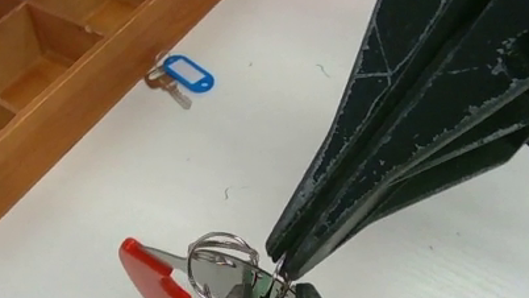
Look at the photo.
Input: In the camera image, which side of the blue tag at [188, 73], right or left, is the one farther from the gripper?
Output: Left
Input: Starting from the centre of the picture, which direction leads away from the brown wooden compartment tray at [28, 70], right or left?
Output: Right
